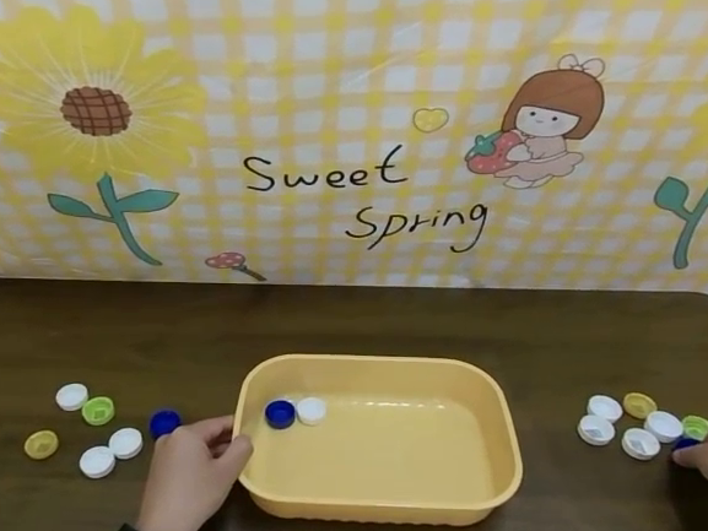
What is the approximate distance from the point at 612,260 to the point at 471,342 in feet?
0.670

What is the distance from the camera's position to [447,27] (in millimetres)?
482

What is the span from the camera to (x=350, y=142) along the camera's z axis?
0.558 meters

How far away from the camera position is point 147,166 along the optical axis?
0.554 meters

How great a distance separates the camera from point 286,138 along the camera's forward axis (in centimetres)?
54.1

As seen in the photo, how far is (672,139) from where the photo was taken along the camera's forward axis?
60.0 centimetres

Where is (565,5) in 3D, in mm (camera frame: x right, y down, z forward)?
(168, -232, 492)

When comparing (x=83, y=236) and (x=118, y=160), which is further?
(x=83, y=236)

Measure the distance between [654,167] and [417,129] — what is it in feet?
0.842

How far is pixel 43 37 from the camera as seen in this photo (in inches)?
16.98

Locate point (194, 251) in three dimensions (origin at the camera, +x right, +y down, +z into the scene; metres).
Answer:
(-0.187, -0.018, 0.682)

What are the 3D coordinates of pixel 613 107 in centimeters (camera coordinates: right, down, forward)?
(23.5, -16.1, 56.7)

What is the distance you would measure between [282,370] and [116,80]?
33.6 centimetres

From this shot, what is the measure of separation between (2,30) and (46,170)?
15.4cm

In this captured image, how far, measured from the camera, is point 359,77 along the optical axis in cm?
51.0

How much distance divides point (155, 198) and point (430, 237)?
1.012 feet

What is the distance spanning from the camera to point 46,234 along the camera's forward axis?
2.072 ft

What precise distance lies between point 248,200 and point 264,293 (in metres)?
0.223

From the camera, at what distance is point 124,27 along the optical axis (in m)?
0.430
